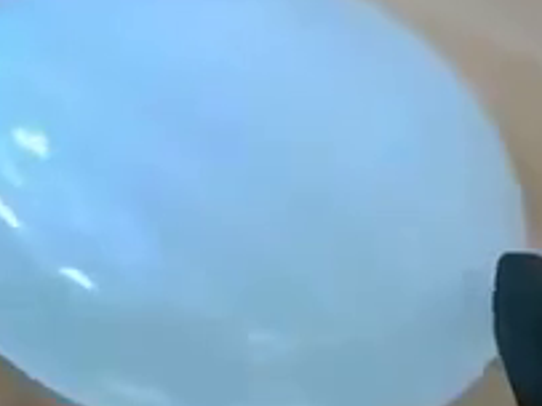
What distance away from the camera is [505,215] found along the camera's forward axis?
0.133 meters

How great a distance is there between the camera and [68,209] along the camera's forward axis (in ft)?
0.368

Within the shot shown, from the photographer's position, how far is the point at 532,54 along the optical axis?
14.3cm

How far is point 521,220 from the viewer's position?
0.457 feet

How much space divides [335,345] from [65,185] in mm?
41

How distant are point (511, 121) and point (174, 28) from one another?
5.9 centimetres

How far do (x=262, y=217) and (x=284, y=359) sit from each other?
0.018m

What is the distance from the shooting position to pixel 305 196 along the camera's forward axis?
11.8 centimetres

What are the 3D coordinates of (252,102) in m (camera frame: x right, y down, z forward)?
(-0.003, -0.014, 0.120)

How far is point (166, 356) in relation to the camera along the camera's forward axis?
111 millimetres

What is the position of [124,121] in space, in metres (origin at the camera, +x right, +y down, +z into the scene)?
(-0.020, -0.011, 0.117)

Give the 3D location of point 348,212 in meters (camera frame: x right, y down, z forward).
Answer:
(0.010, 0.001, 0.119)

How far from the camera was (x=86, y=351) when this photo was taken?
110 mm

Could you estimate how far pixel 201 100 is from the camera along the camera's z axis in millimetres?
119

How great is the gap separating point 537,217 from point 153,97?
0.229 feet

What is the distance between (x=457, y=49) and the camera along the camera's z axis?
15.0 centimetres
